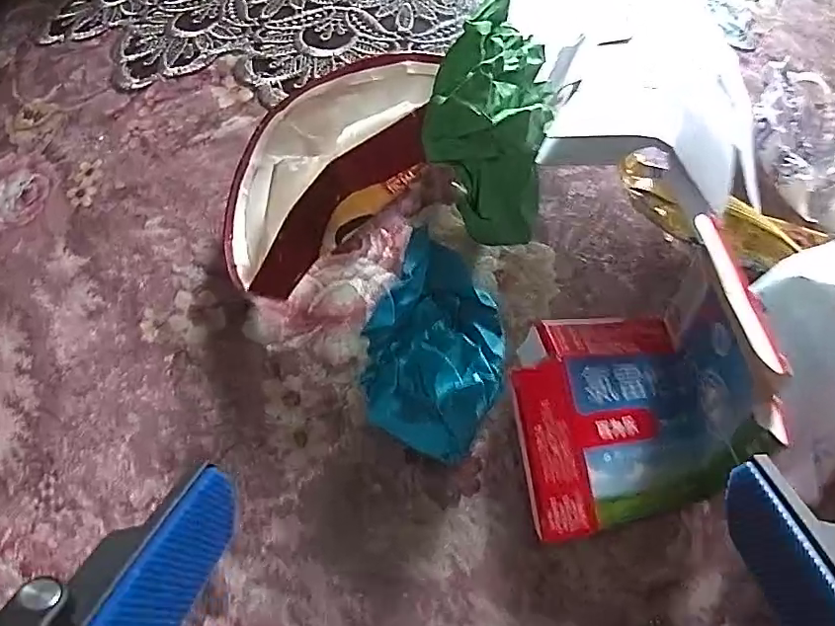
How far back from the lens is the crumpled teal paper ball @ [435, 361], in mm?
Depth: 160 mm.
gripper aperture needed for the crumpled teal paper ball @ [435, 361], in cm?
Approximately 4.2 cm.
